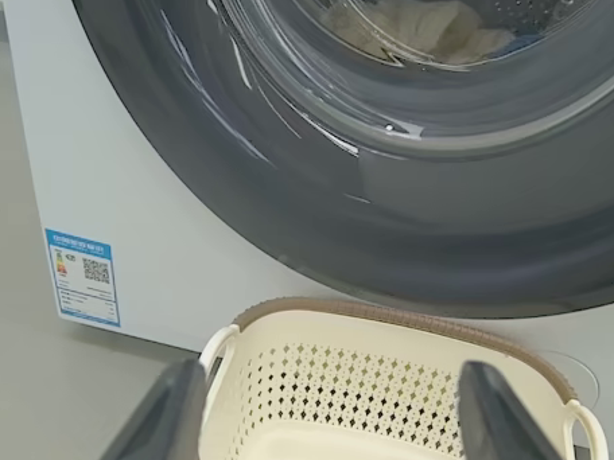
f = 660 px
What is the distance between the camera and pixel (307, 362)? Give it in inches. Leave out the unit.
23

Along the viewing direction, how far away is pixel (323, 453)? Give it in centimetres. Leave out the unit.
60

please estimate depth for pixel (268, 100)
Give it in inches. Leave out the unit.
18

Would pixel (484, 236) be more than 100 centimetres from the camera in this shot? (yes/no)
no

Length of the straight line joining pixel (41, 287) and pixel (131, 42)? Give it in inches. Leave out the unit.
16

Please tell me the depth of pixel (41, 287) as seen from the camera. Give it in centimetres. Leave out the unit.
76

